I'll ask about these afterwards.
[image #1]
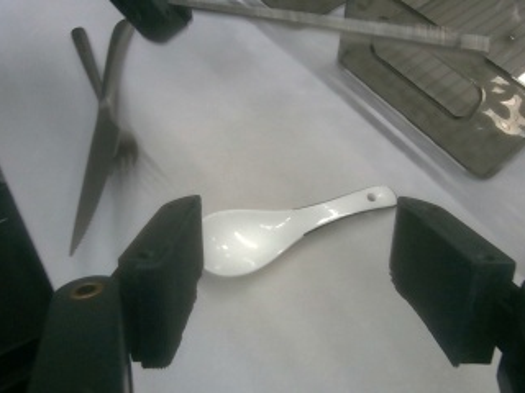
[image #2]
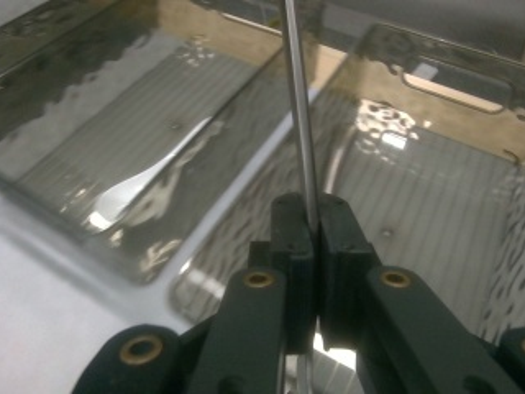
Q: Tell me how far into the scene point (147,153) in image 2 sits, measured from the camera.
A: About 0.304 m from the camera.
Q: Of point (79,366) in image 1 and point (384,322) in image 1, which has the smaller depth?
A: Point (79,366) in image 1 is closest.
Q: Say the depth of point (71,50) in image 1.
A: I'd estimate 0.317 m.
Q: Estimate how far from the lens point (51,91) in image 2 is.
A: Depth: 0.284 m.
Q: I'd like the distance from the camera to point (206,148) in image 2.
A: The camera is 0.225 m from point (206,148) in image 2.
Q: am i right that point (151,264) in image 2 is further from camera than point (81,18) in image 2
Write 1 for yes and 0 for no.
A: 0
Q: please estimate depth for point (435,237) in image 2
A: Close to 0.256 m.
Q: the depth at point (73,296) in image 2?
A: Its depth is about 0.238 m.
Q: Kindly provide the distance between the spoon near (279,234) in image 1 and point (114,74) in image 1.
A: 0.198 m
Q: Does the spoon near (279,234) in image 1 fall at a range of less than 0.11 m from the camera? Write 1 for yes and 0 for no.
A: 0
